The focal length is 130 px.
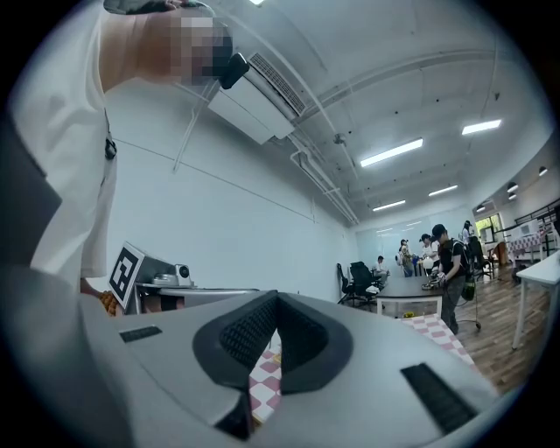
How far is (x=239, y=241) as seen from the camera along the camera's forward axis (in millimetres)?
1298

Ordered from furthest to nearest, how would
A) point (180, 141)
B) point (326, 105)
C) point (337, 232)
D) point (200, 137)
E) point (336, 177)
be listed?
1. point (337, 232)
2. point (336, 177)
3. point (326, 105)
4. point (200, 137)
5. point (180, 141)

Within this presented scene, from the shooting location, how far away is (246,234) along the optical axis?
1380 millimetres

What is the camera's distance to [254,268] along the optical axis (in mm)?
1352

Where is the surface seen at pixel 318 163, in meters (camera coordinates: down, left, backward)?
(-1.216, -0.831, -2.492)

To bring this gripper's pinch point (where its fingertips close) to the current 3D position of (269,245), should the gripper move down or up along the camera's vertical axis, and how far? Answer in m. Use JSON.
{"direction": "down", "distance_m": 0.230}

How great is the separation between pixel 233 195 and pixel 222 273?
0.80 metres

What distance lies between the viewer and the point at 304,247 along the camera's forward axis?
2185 millimetres

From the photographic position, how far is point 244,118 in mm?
1268

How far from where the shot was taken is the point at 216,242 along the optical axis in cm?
111.1

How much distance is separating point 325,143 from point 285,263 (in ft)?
8.28

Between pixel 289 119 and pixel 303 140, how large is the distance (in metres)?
0.47

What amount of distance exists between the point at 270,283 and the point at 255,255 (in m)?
0.40

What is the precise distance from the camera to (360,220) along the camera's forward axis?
504.0 cm

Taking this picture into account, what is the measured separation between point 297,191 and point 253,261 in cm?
165.8

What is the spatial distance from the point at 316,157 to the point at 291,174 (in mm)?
583

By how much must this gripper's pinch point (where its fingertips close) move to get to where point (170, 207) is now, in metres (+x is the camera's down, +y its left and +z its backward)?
(-0.170, 0.848, -0.760)

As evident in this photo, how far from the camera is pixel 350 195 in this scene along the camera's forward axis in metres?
4.70

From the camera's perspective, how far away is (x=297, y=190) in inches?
97.94

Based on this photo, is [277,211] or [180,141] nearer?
[180,141]

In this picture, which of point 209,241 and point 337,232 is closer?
point 209,241

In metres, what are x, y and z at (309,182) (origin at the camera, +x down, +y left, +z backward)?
(-0.967, -0.745, -3.041)

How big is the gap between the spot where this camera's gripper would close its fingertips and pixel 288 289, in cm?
177.7

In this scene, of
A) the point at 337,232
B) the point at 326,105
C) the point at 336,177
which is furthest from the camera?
the point at 337,232

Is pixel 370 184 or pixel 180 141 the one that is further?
pixel 370 184

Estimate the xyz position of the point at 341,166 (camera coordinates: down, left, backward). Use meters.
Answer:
(-1.504, -1.704, -3.181)

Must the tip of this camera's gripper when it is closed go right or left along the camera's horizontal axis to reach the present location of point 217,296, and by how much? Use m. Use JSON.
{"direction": "left", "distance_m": 0.053}
